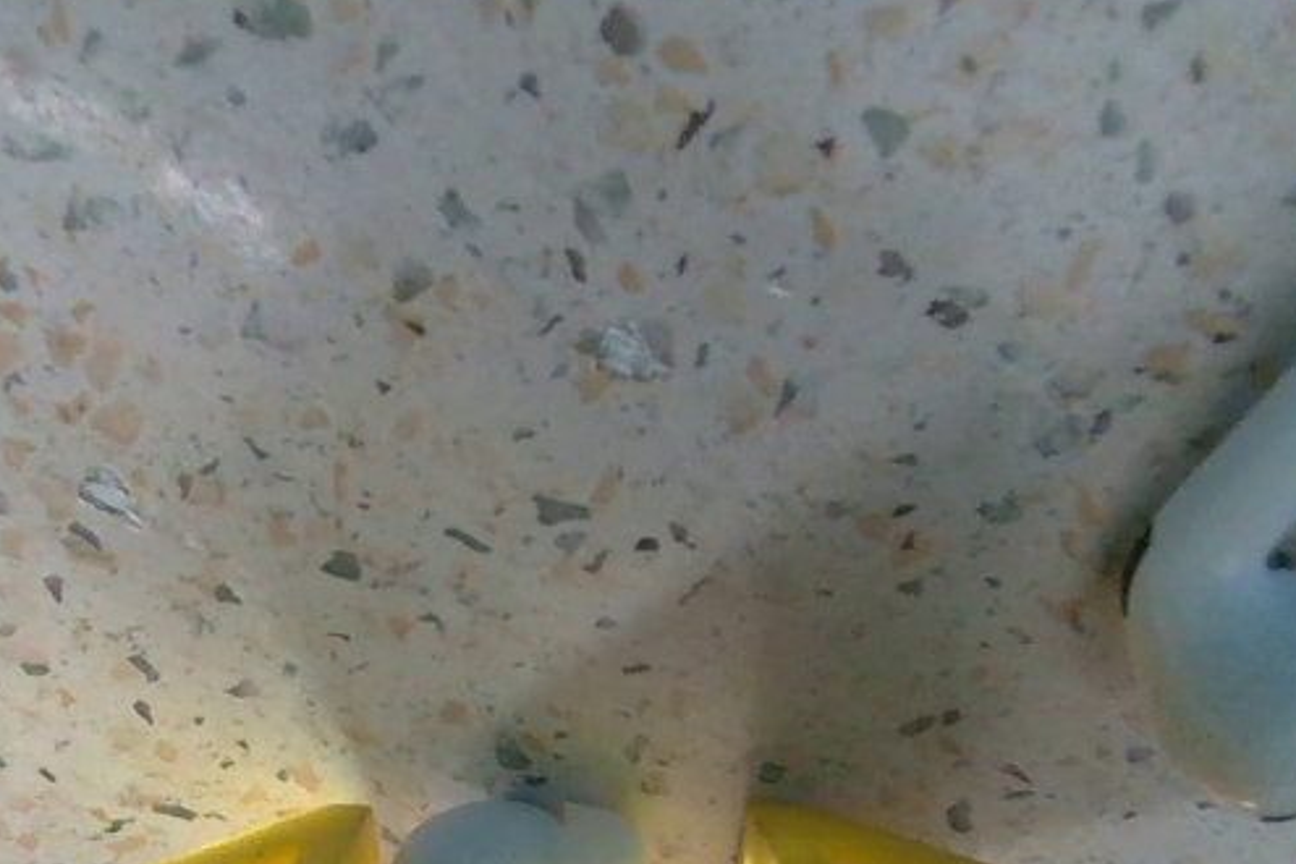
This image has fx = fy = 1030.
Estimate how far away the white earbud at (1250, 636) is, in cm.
6.6
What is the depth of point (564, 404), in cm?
7.1
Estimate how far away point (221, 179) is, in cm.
6.5
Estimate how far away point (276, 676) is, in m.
0.087
